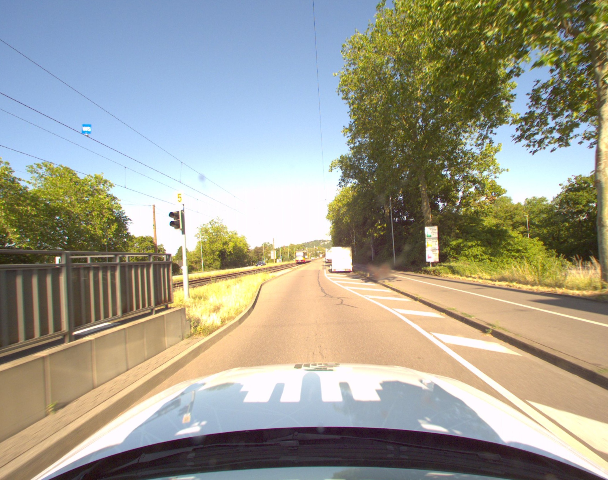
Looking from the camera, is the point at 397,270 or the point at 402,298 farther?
the point at 397,270

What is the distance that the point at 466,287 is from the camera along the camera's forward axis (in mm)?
10491

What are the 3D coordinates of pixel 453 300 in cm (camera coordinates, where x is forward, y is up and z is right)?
(797, -176, 441)

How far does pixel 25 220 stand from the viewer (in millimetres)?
24791

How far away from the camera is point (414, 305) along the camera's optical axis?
27.1 ft

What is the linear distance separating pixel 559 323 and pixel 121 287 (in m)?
7.27

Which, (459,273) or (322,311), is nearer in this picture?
(322,311)

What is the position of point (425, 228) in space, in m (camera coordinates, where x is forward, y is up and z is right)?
(20.99, 0.88, 9.24)

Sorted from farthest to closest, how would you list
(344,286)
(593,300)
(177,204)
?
(344,286) > (177,204) > (593,300)

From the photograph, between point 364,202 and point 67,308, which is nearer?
point 67,308

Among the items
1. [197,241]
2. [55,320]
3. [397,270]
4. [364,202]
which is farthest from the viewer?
[197,241]

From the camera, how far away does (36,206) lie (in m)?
25.5

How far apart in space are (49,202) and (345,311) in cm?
3955

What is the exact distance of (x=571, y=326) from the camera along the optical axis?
4733 mm

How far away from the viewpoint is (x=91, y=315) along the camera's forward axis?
3.30 meters

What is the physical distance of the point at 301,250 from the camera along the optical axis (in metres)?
74.0

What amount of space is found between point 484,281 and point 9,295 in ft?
45.3

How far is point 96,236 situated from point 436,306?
36.4m

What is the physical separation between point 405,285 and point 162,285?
10526mm

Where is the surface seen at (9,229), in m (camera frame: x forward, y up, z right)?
(22.82, 0.74, -23.00)

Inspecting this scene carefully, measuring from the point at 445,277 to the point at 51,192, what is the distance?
1568 inches

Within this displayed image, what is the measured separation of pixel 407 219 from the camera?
1527 inches

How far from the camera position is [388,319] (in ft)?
21.6
